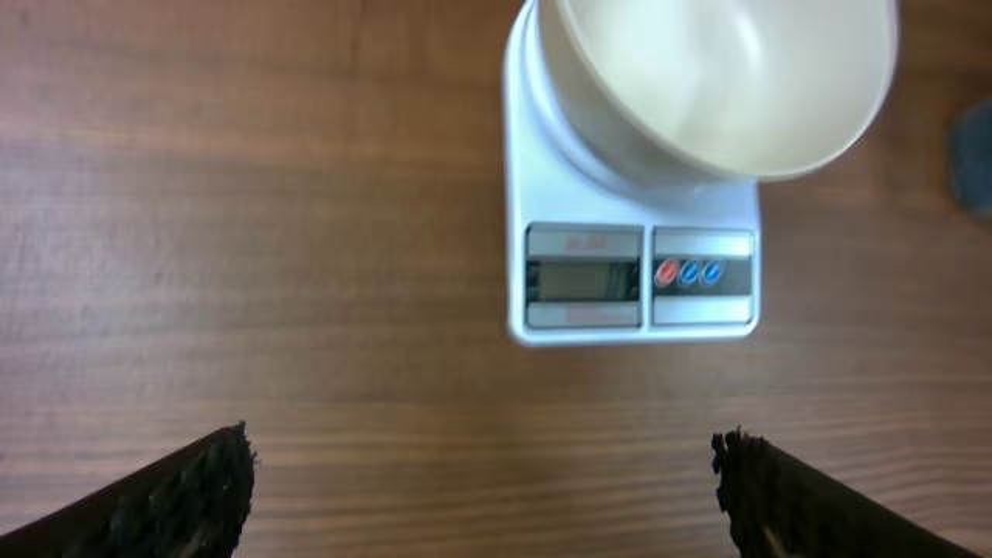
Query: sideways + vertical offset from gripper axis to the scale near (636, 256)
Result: right 0.076 metres; down 0.037 metres
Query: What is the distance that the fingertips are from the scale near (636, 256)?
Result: 0.200 metres
